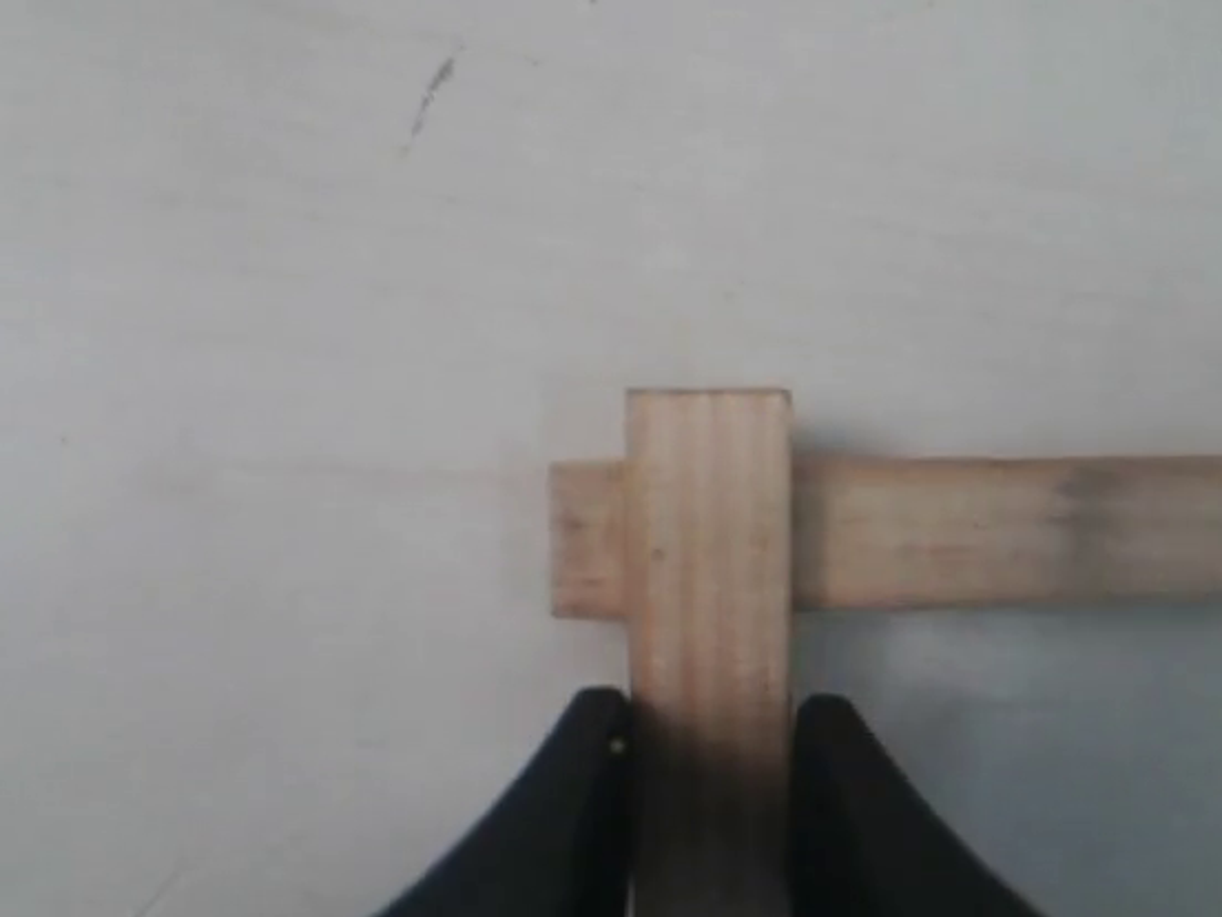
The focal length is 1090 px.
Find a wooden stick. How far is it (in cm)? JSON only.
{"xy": [711, 663], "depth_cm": 11.2}
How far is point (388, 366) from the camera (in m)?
0.14
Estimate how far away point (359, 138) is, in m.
0.14
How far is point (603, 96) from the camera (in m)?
0.14
